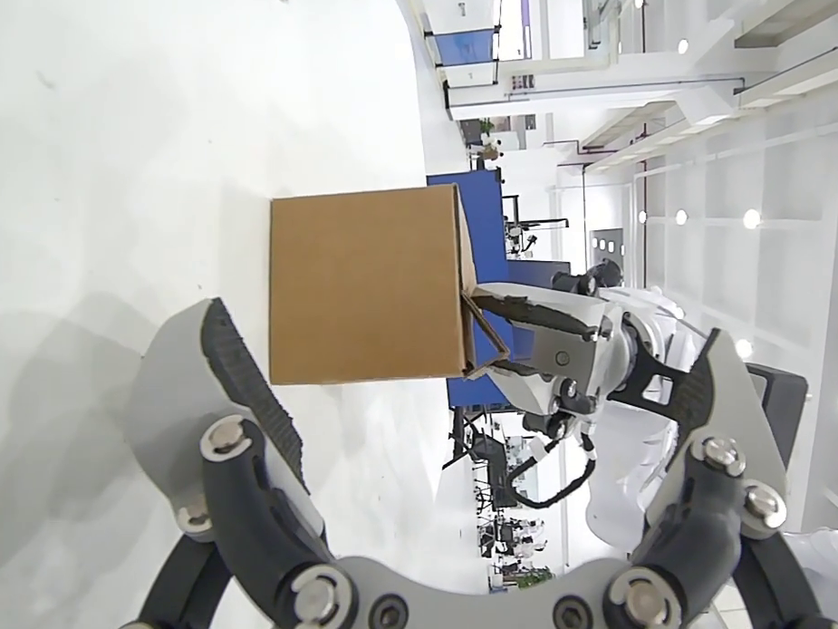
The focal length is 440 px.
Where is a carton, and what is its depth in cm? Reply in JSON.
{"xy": [365, 288], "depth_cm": 18.2}
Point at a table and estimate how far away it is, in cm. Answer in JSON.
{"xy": [52, 100], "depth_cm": 8.8}
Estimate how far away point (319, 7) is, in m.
0.26
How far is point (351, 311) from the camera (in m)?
0.18
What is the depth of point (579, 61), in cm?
604.6
